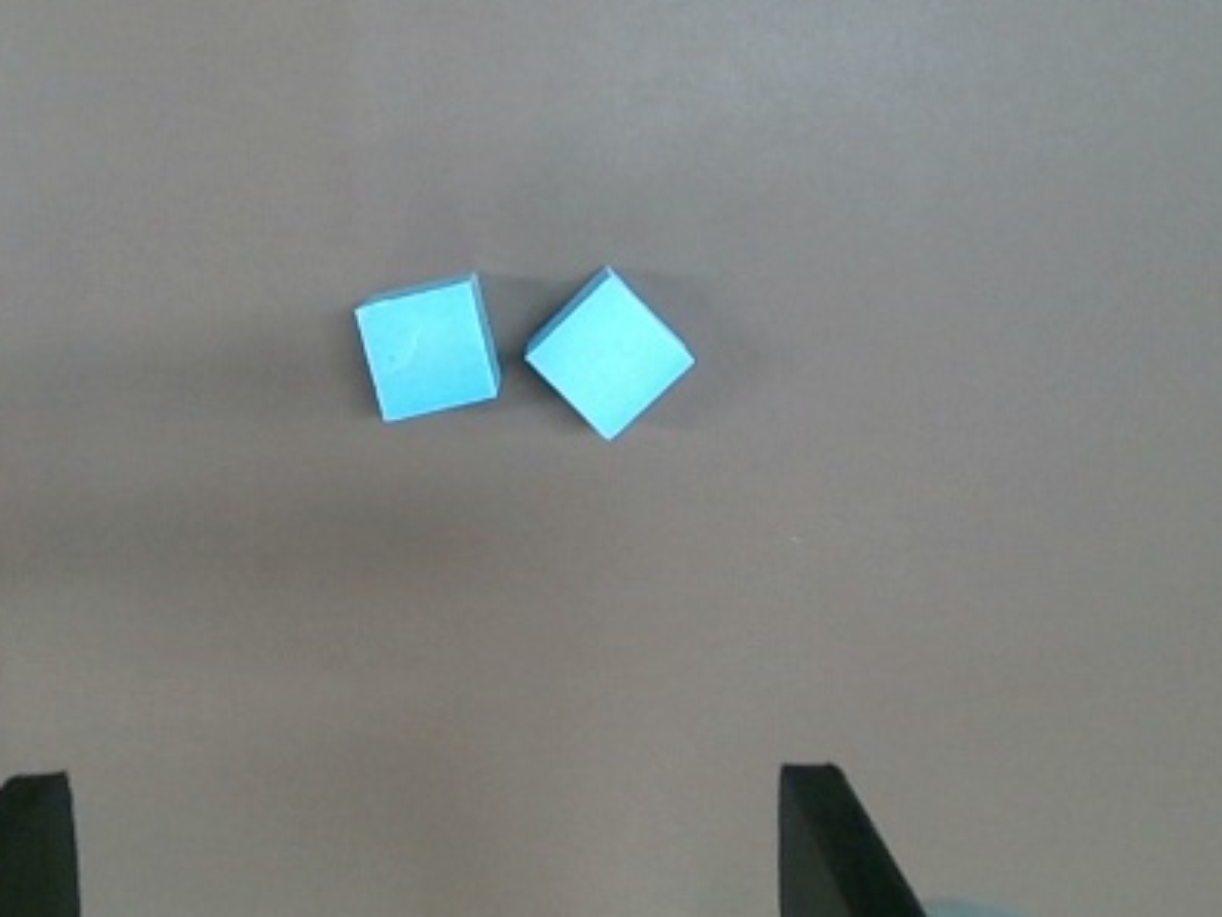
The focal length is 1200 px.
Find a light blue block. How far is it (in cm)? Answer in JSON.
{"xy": [606, 350], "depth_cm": 60.0}
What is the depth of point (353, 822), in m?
0.71
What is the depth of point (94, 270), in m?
0.66
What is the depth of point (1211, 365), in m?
0.63
